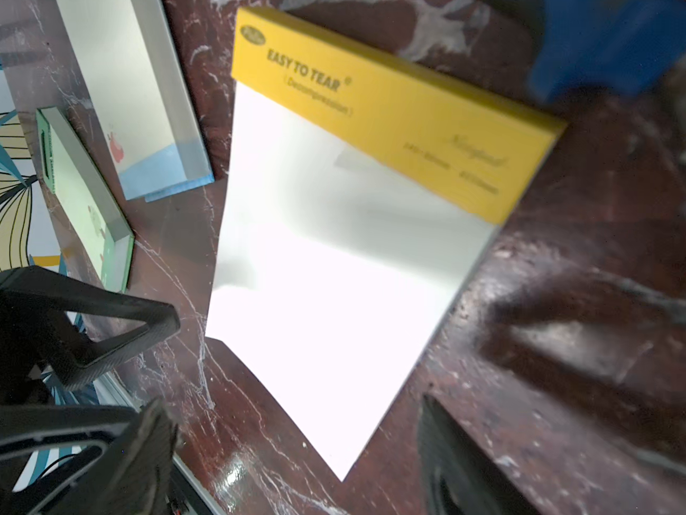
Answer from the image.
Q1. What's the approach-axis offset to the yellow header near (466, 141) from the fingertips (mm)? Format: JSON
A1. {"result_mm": 11}

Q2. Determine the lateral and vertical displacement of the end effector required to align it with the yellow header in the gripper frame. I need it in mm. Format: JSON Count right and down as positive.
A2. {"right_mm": 36, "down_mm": -67}

